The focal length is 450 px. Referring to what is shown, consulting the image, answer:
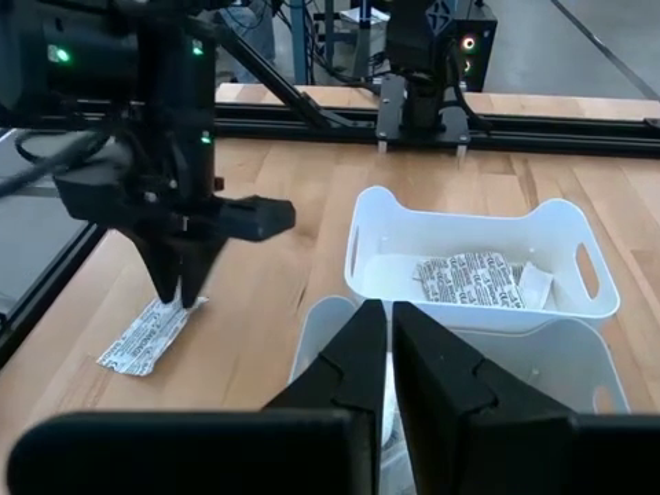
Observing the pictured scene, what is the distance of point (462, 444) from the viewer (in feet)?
0.198

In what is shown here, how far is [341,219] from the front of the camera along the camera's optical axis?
0.504 m

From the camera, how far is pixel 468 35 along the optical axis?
227.7 centimetres

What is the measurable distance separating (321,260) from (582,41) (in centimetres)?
382.7

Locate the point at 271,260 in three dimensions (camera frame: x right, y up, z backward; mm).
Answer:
(-59, -13, -457)

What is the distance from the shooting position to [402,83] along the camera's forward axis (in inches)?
27.99

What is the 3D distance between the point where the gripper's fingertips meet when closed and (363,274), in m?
0.325

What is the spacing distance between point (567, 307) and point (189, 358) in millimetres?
311

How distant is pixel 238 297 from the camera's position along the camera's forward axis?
1.385 feet

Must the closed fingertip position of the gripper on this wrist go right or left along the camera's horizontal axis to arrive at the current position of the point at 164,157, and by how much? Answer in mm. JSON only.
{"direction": "left", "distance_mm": 123}

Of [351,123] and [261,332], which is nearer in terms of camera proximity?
[261,332]

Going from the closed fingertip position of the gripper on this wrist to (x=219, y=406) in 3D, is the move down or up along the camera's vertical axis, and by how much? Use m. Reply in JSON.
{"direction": "down", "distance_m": 0.102}

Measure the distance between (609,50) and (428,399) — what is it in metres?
4.004

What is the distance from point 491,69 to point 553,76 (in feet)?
1.314

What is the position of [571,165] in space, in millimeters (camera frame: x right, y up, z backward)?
(320, 108, -573)

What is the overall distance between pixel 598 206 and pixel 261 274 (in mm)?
395

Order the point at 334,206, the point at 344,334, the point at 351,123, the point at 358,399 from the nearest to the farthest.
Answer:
1. the point at 358,399
2. the point at 344,334
3. the point at 334,206
4. the point at 351,123

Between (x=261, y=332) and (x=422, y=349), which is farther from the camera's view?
(x=261, y=332)

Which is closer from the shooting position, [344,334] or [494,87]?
[344,334]

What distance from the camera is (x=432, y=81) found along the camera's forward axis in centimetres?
55.8

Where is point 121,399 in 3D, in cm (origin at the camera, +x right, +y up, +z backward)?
(-15.9, -11.7, -34.8)

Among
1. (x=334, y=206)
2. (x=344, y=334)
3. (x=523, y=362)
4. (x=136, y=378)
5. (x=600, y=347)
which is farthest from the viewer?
(x=334, y=206)

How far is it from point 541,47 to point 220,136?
339.9cm

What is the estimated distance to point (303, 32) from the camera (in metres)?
2.411

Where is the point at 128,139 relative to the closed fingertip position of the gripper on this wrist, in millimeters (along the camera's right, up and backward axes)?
(-141, 85, -174)

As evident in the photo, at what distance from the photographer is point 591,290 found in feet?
1.116

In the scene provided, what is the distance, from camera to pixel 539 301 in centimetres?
38.9
